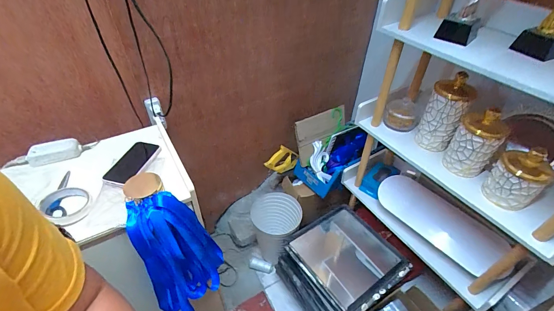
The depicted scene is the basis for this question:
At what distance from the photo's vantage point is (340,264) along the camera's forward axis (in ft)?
5.107

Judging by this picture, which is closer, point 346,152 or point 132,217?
point 132,217

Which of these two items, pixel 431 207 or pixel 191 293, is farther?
pixel 431 207

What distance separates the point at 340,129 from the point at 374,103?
35.3cm

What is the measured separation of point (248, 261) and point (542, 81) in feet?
4.120

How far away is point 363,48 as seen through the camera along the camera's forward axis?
55.19 inches

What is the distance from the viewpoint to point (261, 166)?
1397 mm

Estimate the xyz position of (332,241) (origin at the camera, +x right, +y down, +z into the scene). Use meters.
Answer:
(0.301, 0.468, 1.547)

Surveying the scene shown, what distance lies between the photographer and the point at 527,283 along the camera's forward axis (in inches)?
39.17

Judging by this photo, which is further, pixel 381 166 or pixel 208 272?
pixel 381 166

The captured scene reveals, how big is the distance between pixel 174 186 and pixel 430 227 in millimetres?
1015

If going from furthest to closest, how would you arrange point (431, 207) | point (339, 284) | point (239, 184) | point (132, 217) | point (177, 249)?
point (339, 284), point (239, 184), point (431, 207), point (177, 249), point (132, 217)

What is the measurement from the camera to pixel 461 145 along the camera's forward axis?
2.520 ft

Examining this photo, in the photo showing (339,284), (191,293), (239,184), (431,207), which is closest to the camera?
(191,293)

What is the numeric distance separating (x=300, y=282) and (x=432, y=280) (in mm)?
539

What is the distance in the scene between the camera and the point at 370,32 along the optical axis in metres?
1.301

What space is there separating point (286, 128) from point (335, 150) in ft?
0.878

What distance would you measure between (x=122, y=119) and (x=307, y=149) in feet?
2.486

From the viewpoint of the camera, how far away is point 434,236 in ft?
3.879

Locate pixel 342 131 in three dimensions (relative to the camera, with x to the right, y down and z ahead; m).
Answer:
(0.310, -0.115, 1.354)

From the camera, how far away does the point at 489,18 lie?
2.495 ft

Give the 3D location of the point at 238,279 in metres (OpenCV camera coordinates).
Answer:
(-0.183, 0.588, 1.352)

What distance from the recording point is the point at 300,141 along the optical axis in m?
1.271
